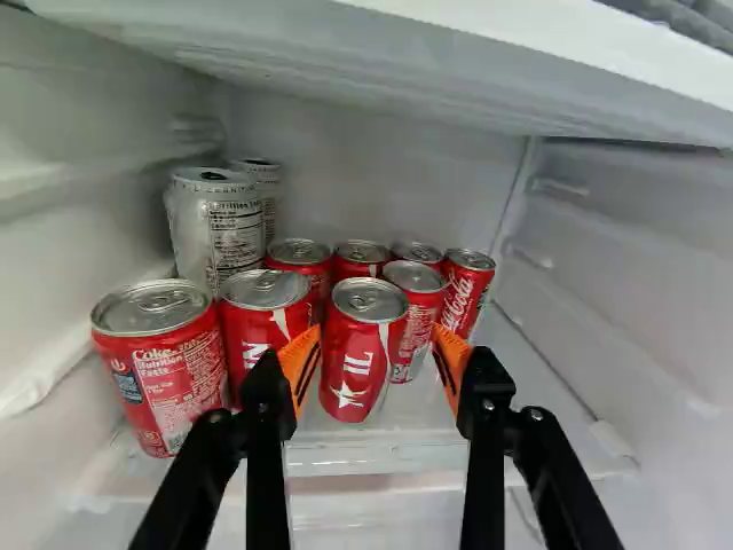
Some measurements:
Prompt: By what amount is the fridge shelf @ (379, 461) deeper than the spot at (615, 61)? Measure in mm.
Response: Roughly 109 millimetres farther from the camera.

Prompt: By what amount is the foremost red can @ (364, 348) deeper than the spot at (606, 532)? Measure in mm.
Response: Roughly 99 millimetres farther from the camera.

Prompt: By what amount is the spot at (290, 135) deeper than the spot at (214, 492)? Measure in mm.
Response: Roughly 199 millimetres farther from the camera.

Prompt: By what amount is the spot at (344, 258) deeper than the spot at (522, 100)? Measure in mm.
Response: Roughly 109 millimetres farther from the camera.

Prompt: How far is the spot at (81, 376) from where the picture was taken? Measure in mm.
Response: Close to 150 millimetres.

Prompt: distance from the foremost red can @ (364, 348) to the fridge shelf @ (379, 461)? Measure in mm.
Response: ~88 millimetres

